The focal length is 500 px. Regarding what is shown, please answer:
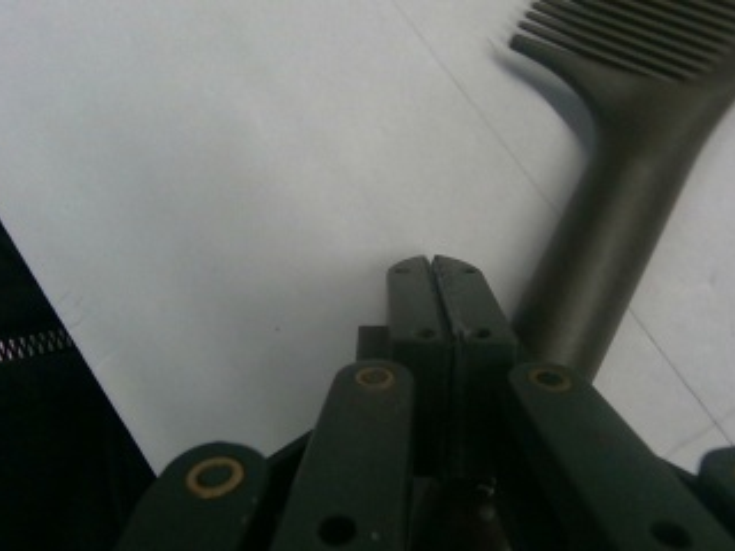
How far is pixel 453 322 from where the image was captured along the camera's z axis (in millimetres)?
78

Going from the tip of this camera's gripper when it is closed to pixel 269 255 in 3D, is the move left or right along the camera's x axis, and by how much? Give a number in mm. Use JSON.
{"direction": "left", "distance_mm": 36}

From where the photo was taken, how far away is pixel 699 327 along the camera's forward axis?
10.5cm

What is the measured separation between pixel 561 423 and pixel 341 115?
0.086 m

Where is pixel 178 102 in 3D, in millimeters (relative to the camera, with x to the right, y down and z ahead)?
(-46, -43, 124)

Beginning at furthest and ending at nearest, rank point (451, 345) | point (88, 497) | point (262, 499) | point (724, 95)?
point (88, 497) > point (724, 95) > point (451, 345) > point (262, 499)

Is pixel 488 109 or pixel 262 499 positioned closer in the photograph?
pixel 262 499

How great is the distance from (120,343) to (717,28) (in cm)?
15.3

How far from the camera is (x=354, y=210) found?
0.116 meters

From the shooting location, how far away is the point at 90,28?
128 mm

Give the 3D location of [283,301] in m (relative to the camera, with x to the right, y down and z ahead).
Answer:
(-0.019, 0.006, 0.117)

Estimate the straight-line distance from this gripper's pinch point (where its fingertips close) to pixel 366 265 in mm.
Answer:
16

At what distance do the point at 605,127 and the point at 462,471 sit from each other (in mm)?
78

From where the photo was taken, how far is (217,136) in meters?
0.122

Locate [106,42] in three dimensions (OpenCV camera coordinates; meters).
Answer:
(-0.065, -0.059, 0.127)

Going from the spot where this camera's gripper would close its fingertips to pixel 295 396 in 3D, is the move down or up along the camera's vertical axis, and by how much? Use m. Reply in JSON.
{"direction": "down", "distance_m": 0.021}

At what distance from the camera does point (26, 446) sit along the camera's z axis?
0.404 ft

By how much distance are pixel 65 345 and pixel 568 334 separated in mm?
118

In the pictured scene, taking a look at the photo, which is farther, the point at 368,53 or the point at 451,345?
the point at 368,53

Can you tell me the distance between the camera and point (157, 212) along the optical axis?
0.401ft

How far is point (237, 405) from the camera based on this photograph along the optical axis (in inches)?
4.60

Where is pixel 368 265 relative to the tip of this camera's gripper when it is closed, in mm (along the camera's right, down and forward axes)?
(-12, -9, 3)

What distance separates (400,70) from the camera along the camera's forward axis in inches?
4.62

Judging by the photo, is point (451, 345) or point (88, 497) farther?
point (88, 497)

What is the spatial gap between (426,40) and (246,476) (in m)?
0.103

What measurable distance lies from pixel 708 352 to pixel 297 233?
3.73 inches

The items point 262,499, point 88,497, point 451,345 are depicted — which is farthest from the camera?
point 88,497
